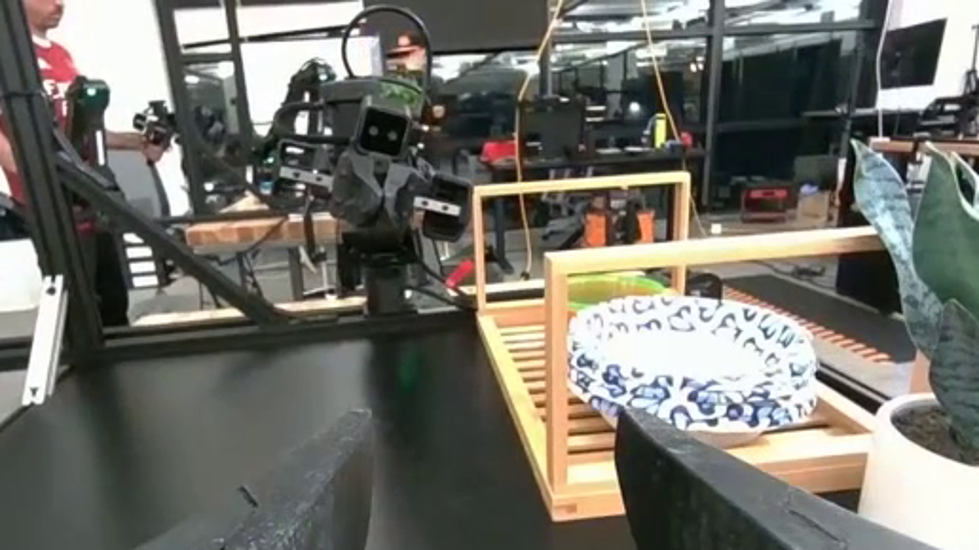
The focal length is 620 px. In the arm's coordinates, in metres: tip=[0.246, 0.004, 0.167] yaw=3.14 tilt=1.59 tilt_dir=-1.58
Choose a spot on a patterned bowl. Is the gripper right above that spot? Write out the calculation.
Patterned bowl: pixel (706, 361)
Spot straight below the gripper: below the picture
Gap right in the picture: about 0.180 m
Gap up in the picture: about 0.349 m
Picture right, in the arm's axes = (cos(yaw), sin(yaw)) = (cos(3.14), sin(3.14)) = (-1.000, 0.002)
Picture up, in the arm's axes = (-sin(yaw), cos(yaw)) = (-0.002, -1.000)
Move = gap right * picture right + gap up * picture up = 0.180 * (-1.000, 0.002) + 0.349 * (-0.002, -1.000) = (-0.181, -0.349) m
Target = tip + move = (0.246, 0.004) + (-0.181, -0.349) = (0.065, -0.345) m
Length of the move = sqrt((-0.181)^2 + (-0.349)^2) = 0.393 m
Lined up (within 0.02 m)? 0.393 >= 0.02, so no
